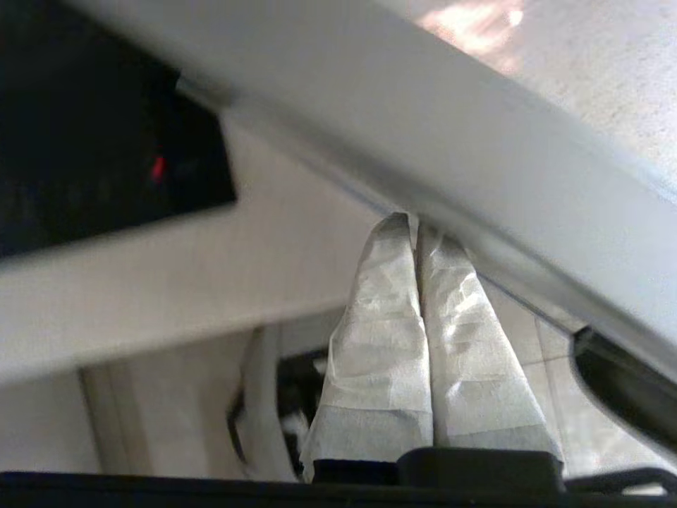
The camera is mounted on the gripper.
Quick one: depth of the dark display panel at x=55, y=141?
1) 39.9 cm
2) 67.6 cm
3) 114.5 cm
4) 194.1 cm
1)

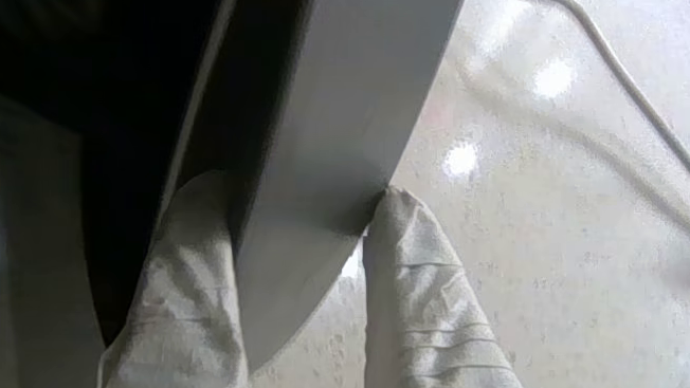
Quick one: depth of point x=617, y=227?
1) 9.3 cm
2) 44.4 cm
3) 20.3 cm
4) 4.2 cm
2)

